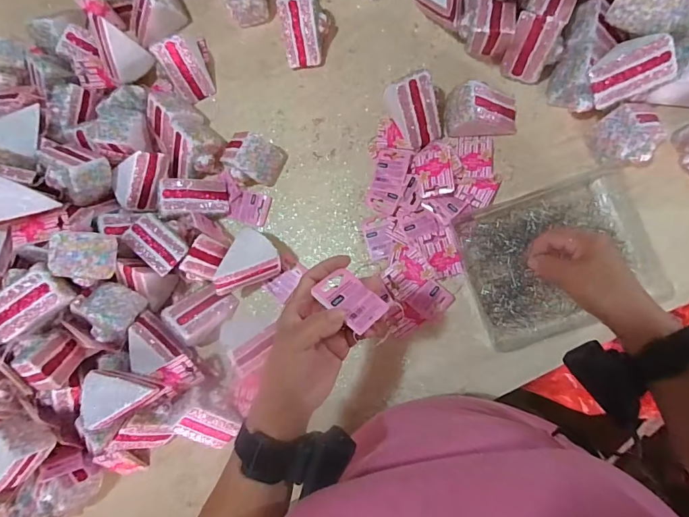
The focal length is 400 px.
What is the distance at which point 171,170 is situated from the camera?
60.8cm

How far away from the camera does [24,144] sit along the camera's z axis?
0.574 metres

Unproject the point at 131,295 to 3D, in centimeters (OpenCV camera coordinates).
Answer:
(-28.4, 4.9, 54.7)

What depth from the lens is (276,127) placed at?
0.613m

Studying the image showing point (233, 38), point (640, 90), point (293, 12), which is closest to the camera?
point (640, 90)

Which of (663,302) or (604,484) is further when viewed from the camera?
(663,302)

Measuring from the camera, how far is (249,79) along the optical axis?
0.633m

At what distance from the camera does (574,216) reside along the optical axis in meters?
0.520

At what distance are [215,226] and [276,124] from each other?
0.585 feet

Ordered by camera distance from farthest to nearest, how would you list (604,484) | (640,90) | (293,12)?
1. (293,12)
2. (640,90)
3. (604,484)

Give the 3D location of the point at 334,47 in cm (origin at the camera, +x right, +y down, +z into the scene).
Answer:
(-1.5, -31.4, 60.2)

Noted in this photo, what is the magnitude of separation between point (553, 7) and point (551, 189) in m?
0.218

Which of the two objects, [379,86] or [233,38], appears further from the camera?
[233,38]

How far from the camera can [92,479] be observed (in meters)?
0.579

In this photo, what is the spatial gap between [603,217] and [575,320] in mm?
140

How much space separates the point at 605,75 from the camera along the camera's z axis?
463 millimetres

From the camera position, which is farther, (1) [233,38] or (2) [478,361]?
(1) [233,38]

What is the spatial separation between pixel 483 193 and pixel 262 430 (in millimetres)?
390

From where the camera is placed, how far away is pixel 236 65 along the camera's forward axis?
0.638 meters

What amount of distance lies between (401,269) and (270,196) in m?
0.222

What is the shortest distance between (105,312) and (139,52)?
0.393 metres

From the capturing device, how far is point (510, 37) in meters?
0.485

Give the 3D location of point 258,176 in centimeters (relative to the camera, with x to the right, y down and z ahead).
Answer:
(-12.1, -11.5, 57.0)
